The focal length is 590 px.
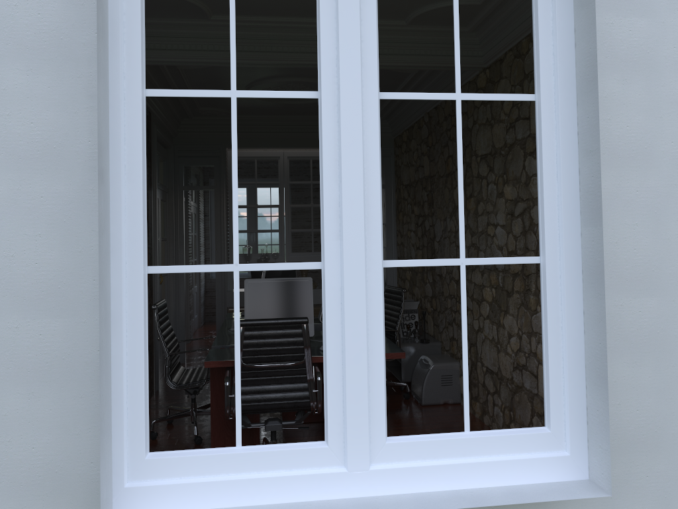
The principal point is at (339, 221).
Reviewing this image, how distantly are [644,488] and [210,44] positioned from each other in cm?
365

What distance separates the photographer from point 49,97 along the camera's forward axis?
1.87m

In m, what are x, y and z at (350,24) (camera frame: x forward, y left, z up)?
(1.87, -0.04, 0.63)

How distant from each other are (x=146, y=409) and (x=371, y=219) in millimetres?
899

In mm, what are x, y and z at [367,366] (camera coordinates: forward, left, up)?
(1839, -88, -455)

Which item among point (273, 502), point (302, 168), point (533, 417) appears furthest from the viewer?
point (302, 168)

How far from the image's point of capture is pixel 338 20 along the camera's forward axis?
186cm

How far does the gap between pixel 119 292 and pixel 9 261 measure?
0.40 metres

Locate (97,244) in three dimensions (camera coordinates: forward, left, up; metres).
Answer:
(1.88, 0.77, -0.07)

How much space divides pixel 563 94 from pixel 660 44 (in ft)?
1.73

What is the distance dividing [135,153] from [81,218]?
30 cm

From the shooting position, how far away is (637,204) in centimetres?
212

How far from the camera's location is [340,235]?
1.85 metres

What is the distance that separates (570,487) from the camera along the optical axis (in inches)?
73.4

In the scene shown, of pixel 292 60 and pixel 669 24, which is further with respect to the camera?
pixel 292 60

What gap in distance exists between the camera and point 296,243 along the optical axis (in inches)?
307

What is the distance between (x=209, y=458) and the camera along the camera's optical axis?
1.78 metres

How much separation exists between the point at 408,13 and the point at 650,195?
2346mm

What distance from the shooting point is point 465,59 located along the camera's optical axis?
4.42m

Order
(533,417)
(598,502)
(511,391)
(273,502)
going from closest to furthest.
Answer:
(273,502) → (598,502) → (533,417) → (511,391)

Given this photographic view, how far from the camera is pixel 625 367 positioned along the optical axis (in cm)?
210

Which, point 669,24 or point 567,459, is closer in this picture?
point 567,459

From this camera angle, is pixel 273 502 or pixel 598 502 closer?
pixel 273 502
